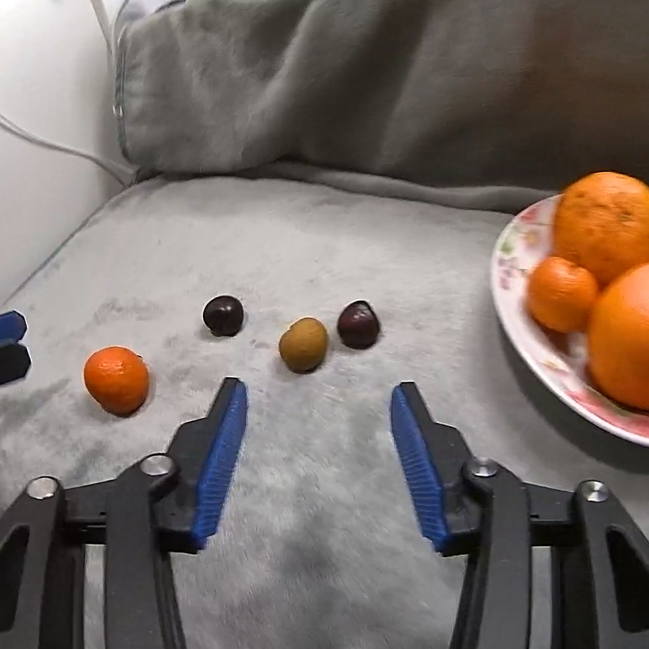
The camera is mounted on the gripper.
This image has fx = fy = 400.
Suppose the small tangerine @ (563,294) and the plums swapped positions. From the camera's view, which side of the plums would the small tangerine @ (563,294) sit on, right or left?
Answer: Left.
Suppose the image is cut in two down the middle and only the left piece is saved. Is the small tangerine @ (563,294) in the saved piece?
Answer: No.
Would the plums sit on the right once the photo is rotated through 180 degrees?
Answer: Yes.
